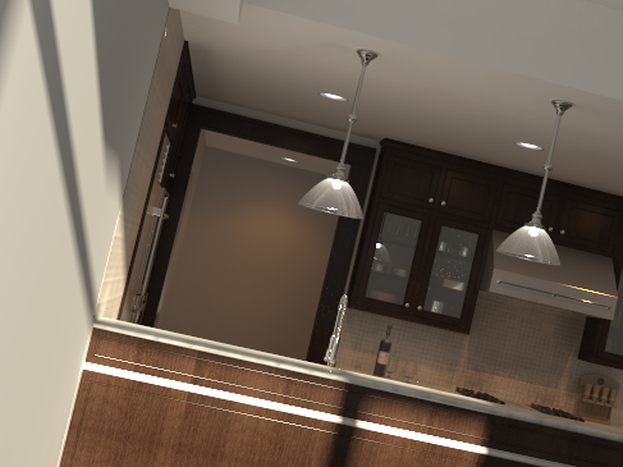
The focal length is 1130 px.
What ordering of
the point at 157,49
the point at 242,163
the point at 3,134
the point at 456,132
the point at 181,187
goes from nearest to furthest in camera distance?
the point at 3,134 → the point at 157,49 → the point at 456,132 → the point at 181,187 → the point at 242,163

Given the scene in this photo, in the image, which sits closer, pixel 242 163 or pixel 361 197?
pixel 361 197

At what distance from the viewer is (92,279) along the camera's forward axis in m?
4.51

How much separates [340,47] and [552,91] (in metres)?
1.03

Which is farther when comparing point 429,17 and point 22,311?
point 429,17

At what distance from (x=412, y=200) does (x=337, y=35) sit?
10.2ft

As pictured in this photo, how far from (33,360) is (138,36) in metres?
1.29

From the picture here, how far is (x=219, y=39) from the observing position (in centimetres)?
594

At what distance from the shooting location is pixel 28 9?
7.26 ft

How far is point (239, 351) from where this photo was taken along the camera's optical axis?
5.06 m

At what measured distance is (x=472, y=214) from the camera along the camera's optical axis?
8173 mm

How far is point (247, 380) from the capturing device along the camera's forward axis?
16.5 ft

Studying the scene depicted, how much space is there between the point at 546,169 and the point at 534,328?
3.29m

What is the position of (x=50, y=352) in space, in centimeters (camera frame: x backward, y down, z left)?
(-376, 39, 85)

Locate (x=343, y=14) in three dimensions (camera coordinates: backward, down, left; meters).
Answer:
(-5.01, -0.97, -0.14)

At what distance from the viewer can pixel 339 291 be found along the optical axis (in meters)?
8.37

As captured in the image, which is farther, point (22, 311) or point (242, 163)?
point (242, 163)

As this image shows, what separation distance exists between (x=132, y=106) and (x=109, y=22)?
115 centimetres

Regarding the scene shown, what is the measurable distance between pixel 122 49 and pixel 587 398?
5.70 m

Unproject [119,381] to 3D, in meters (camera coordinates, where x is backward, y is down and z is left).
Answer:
(-4.98, 0.64, 0.83)

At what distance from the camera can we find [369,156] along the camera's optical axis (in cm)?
842

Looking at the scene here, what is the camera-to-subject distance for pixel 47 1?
237cm

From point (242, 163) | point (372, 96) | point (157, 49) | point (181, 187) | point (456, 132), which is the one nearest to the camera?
point (157, 49)
